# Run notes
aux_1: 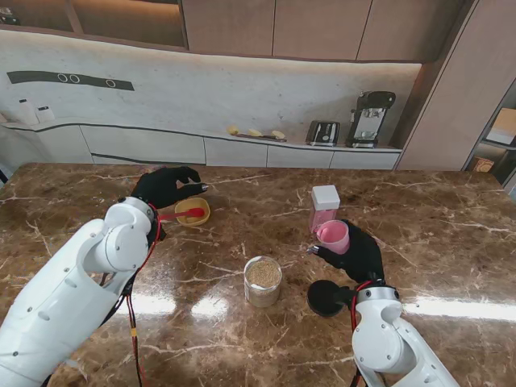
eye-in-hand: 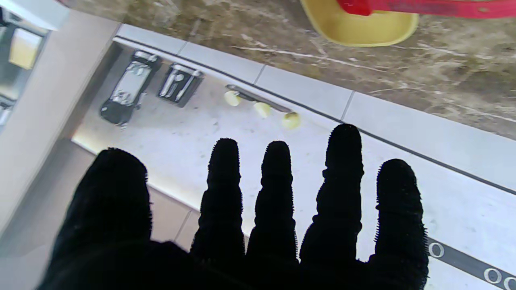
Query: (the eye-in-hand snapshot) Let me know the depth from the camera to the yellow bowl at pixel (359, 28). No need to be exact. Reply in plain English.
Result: I'd say 223 millimeters.
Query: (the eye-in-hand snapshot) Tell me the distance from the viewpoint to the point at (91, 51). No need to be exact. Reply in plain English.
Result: Roughly 683 millimeters.
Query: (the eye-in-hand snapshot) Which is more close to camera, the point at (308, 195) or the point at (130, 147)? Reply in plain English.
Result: The nearer one is the point at (308, 195).
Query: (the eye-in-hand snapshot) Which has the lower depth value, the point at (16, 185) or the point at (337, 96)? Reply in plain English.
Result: Closer: the point at (337, 96)
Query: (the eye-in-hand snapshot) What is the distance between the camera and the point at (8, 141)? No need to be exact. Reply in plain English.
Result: About 666 millimeters.
